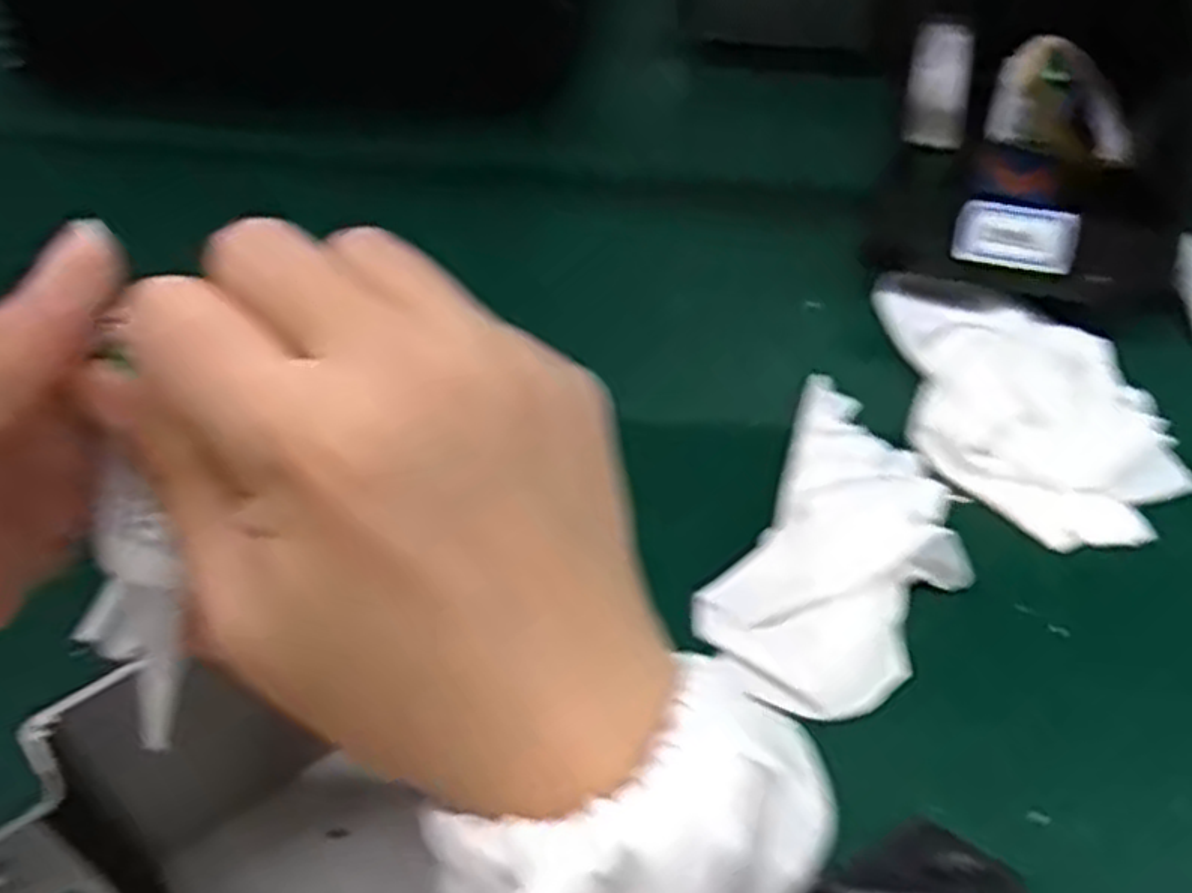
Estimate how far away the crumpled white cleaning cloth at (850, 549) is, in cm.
46.5
